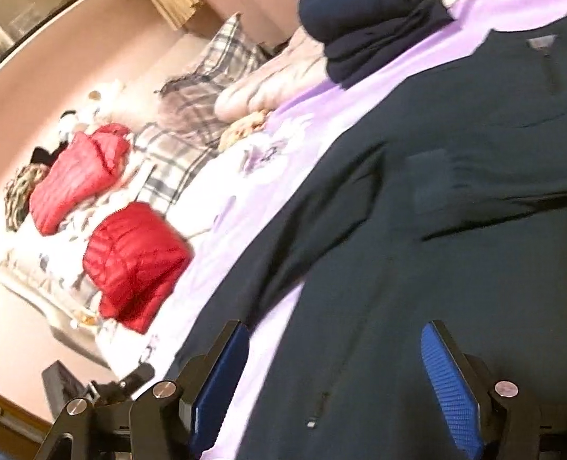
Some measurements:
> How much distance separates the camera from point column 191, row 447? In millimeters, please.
64 millimeters.
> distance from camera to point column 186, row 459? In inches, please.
2.5 inches.
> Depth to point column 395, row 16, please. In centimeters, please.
52.4 centimeters.
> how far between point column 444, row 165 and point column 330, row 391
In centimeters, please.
22.7 centimeters.
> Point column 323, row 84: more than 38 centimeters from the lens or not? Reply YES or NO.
YES.
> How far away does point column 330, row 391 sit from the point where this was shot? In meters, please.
0.242 meters.
